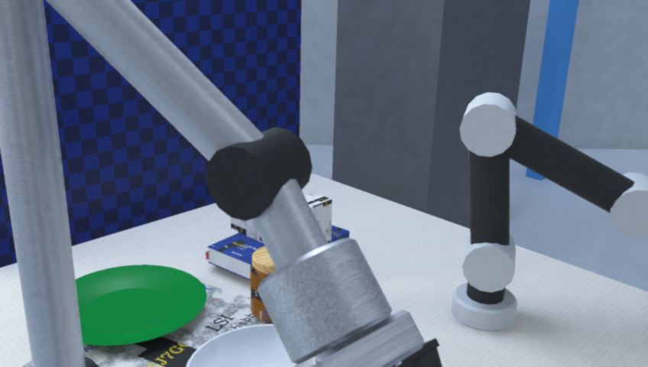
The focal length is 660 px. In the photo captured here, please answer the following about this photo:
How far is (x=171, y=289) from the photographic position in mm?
1029

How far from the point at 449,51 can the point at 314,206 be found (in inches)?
60.72

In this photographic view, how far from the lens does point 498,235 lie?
92.6 cm

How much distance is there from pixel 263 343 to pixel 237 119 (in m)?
0.49

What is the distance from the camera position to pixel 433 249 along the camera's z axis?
121.3cm

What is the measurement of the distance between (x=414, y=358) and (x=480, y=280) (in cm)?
52.1

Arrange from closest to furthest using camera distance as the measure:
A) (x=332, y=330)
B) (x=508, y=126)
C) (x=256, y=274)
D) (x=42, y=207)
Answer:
(x=332, y=330) < (x=42, y=207) < (x=508, y=126) < (x=256, y=274)

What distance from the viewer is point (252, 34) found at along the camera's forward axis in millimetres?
1437

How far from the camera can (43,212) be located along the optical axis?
48.4cm

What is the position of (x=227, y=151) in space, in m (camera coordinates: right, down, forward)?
(-0.064, -0.021, 0.432)

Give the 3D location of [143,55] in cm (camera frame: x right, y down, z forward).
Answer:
(-11.7, -8.3, 42.6)

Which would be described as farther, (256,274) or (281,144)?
(256,274)

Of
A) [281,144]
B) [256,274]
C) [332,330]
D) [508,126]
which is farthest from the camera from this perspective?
[256,274]

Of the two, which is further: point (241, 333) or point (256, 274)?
point (256, 274)

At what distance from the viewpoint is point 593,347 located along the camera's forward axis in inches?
36.45

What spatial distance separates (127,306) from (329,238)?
1.122 feet

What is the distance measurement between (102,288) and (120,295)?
0.03 m

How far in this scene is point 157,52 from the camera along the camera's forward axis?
429mm

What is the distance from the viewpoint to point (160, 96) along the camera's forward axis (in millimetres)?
432

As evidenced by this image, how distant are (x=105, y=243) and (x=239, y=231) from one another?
256mm

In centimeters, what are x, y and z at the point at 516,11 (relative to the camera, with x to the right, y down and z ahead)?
(79.3, -70.5, 269.5)

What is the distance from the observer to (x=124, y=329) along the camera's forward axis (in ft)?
3.04
